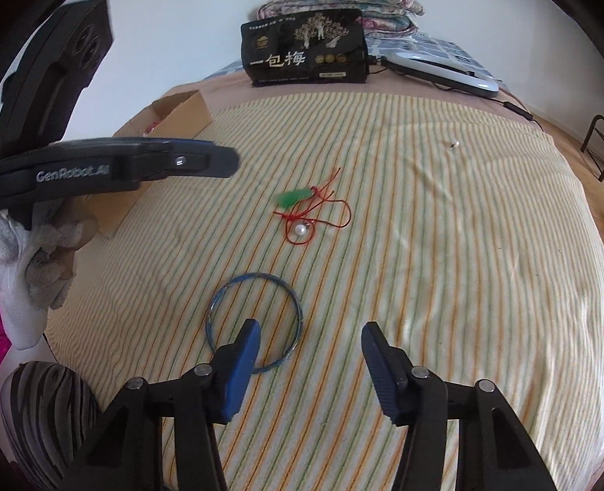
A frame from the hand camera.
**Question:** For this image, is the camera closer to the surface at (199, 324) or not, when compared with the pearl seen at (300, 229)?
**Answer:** yep

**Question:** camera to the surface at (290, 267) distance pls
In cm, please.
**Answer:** I'd say 16.7 centimeters.

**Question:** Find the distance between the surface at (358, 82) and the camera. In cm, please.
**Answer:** The surface at (358, 82) sits about 34.7 centimeters away.

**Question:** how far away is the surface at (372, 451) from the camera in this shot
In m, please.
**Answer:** Its depth is about 0.093 meters.

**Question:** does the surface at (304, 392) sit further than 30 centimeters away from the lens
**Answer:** nope

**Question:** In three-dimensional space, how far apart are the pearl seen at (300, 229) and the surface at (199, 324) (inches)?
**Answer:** Best guess: 4.1 inches.

